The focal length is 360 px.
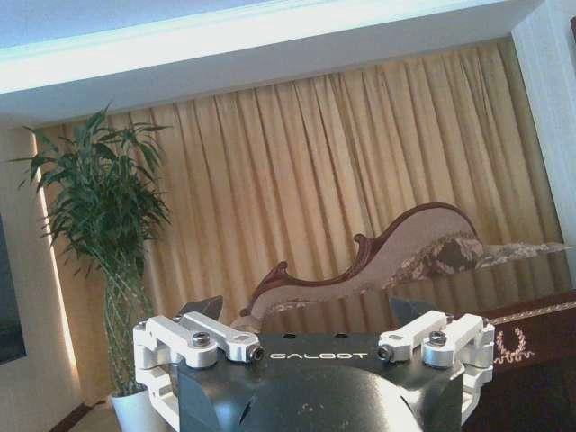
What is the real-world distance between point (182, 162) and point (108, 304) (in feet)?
4.18

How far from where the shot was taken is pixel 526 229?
3.00m

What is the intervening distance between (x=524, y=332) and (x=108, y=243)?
83.15 inches

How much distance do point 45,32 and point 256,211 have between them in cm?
175.5

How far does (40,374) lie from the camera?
94.94 inches

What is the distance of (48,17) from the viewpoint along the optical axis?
189.2 cm

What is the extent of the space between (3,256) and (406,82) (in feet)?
10.34

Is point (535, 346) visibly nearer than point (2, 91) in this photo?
Yes

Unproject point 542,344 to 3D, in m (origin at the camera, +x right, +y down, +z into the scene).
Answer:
(0.583, 0.287, 0.813)

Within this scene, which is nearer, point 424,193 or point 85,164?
point 85,164

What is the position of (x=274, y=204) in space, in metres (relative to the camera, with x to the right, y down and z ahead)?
(-0.122, -0.128, 2.916)

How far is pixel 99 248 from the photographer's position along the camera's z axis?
213.7cm

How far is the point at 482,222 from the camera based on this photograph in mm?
2990

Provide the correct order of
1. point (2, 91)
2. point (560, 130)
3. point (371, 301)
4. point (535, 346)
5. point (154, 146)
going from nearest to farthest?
1. point (535, 346)
2. point (371, 301)
3. point (2, 91)
4. point (560, 130)
5. point (154, 146)

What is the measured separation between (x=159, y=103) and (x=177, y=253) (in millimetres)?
1226

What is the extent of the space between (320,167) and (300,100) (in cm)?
60.0

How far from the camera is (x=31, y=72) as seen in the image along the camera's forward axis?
83.44 inches

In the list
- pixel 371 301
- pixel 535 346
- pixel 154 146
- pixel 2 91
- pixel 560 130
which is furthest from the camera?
pixel 154 146

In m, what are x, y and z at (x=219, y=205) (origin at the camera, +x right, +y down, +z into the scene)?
(-0.577, -0.120, 2.899)

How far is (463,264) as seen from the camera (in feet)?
6.85

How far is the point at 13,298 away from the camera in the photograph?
199.4 cm

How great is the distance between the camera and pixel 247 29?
217.9 centimetres

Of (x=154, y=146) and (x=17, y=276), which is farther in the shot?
(x=154, y=146)
